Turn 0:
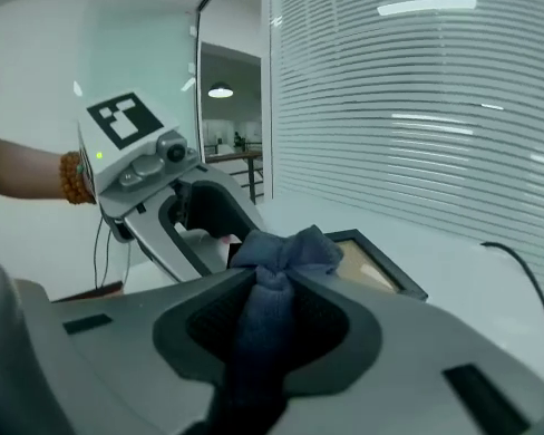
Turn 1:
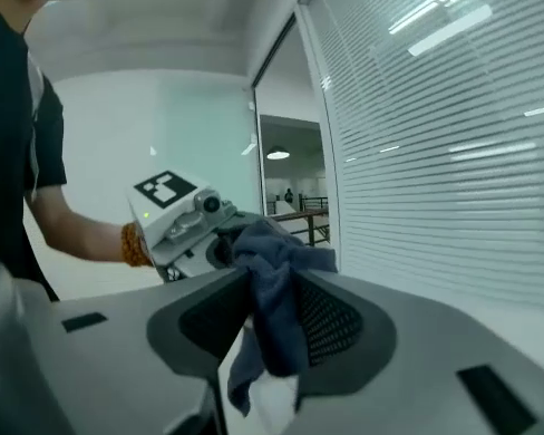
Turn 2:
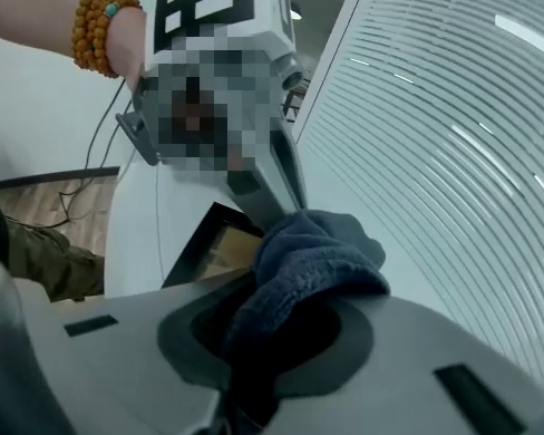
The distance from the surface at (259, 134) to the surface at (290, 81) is 5.1 cm.
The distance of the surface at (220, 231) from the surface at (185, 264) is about 3.8 cm.
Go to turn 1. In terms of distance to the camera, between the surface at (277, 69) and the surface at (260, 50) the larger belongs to the surface at (277, 69).
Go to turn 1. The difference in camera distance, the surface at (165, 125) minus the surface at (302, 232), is -95.9 cm.
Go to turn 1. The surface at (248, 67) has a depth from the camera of 124.0 cm.
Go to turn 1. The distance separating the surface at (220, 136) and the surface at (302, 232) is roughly 139.4 cm.
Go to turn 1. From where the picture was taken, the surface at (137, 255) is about 21.5 cm away.
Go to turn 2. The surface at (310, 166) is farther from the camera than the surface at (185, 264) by 44.0 cm.
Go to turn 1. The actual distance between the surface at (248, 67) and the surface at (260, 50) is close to 30.4 cm.
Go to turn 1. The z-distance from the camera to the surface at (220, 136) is 125.0 cm.
